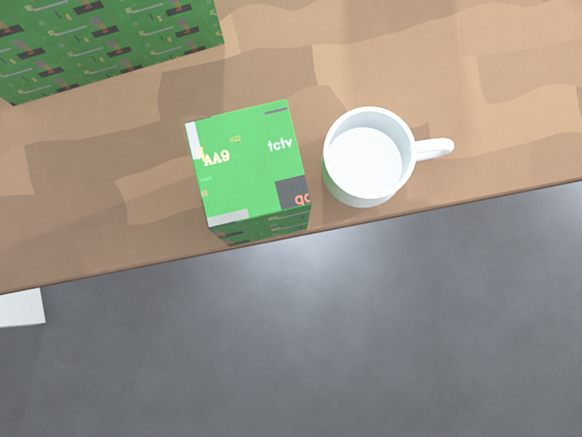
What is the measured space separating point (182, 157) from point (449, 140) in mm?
234

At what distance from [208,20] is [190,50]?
2.85 inches

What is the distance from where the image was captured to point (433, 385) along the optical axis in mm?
1575

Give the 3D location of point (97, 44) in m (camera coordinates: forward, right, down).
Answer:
(0.734, -0.152, -0.137)

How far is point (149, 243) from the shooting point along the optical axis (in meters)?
0.820

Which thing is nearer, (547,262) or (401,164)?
(401,164)

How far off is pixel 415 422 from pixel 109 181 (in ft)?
2.990

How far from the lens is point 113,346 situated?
5.189 feet

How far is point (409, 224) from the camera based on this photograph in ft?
5.245

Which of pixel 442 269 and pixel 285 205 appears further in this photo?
pixel 442 269

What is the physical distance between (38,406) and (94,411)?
0.094m

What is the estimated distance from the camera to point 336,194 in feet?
2.621

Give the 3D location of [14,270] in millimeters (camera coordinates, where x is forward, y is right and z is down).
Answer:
(818, -242, 45)

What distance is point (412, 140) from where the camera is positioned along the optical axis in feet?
2.460

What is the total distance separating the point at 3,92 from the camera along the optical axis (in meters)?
0.784

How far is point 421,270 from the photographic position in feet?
5.222

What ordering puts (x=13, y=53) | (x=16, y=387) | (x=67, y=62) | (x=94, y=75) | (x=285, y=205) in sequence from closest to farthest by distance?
(x=285, y=205)
(x=13, y=53)
(x=67, y=62)
(x=94, y=75)
(x=16, y=387)
